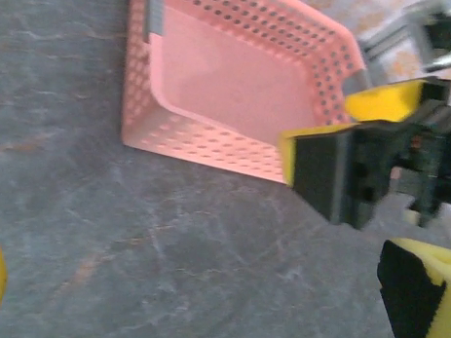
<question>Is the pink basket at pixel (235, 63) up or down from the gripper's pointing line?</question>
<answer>Down</answer>
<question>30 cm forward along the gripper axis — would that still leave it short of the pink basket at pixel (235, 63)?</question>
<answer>Yep</answer>
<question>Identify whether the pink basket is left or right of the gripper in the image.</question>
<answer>right</answer>
